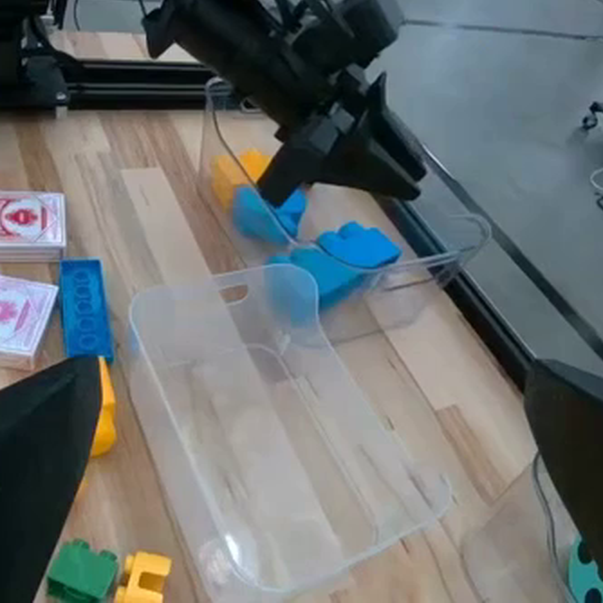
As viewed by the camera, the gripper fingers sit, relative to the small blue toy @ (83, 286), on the right.
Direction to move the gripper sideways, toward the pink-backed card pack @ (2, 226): left.
